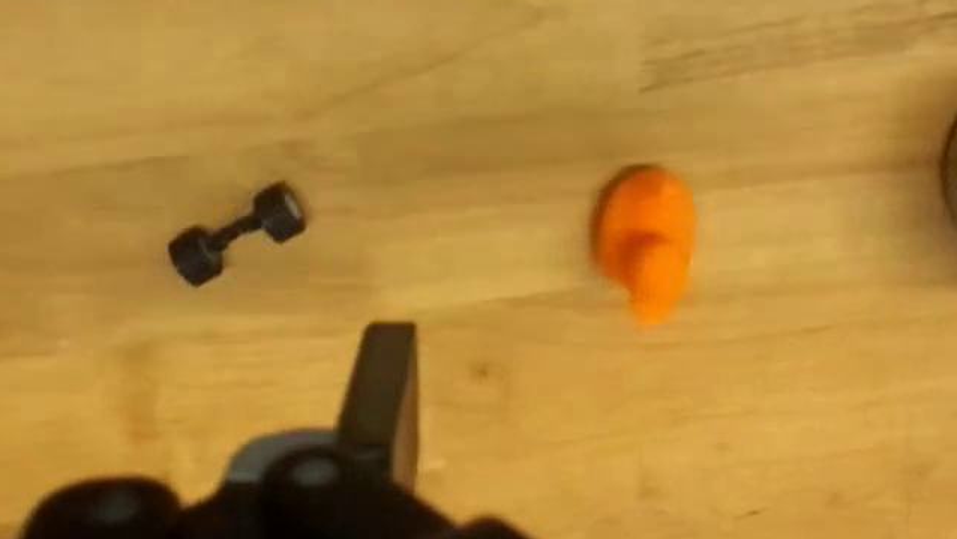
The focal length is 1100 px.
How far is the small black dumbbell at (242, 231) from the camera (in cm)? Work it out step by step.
Actual size ≈ 5.5 cm
Edges: (174, 267), (300, 201)
Size in the image = √((300 − 174)² + (267 − 201)²) = 142 px
Depth = focal length × actual size / size in the image = 1100 × 5.5 / 142 = 42.6 cm
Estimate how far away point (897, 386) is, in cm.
47.1
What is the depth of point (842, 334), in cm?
46.1
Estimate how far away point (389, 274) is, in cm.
44.1
